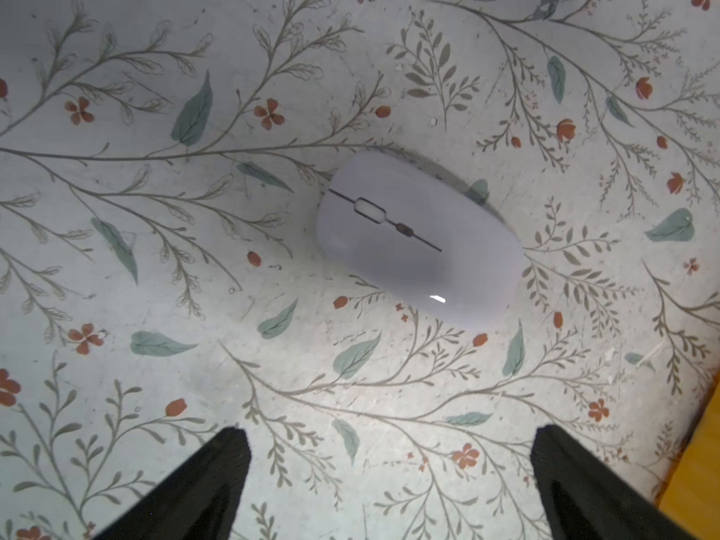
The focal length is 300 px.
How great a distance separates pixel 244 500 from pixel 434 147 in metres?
0.208

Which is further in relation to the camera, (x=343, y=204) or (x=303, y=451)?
(x=303, y=451)

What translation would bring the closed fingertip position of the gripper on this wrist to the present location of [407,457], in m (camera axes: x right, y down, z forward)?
(0.019, 0.052, 0.079)

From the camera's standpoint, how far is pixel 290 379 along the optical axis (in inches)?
6.65

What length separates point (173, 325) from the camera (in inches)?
6.51

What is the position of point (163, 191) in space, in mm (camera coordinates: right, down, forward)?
(-96, -36, 160)

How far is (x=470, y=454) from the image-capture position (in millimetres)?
175

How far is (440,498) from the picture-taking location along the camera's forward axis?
0.177m

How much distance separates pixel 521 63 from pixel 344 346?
17.4cm

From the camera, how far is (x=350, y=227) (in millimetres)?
143

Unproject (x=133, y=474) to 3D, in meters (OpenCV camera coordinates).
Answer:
(-0.118, 0.100, 0.171)

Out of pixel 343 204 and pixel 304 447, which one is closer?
pixel 343 204

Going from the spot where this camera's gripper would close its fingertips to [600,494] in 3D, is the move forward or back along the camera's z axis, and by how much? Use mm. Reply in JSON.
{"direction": "back", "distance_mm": 33}

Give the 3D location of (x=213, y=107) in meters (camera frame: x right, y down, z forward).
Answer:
(-0.071, -0.075, 0.157)

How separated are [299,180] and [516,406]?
0.569 ft

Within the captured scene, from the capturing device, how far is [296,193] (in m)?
0.161

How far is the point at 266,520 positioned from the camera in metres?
0.175

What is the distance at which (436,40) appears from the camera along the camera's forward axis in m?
0.155

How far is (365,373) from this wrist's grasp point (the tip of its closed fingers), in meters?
0.075

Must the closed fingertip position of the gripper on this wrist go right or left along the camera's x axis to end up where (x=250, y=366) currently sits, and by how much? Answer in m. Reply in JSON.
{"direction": "left", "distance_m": 0.066}

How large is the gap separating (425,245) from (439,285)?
20mm

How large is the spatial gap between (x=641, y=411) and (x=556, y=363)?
6.8cm

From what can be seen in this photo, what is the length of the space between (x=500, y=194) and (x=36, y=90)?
231 mm

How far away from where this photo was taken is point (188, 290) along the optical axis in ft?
0.538
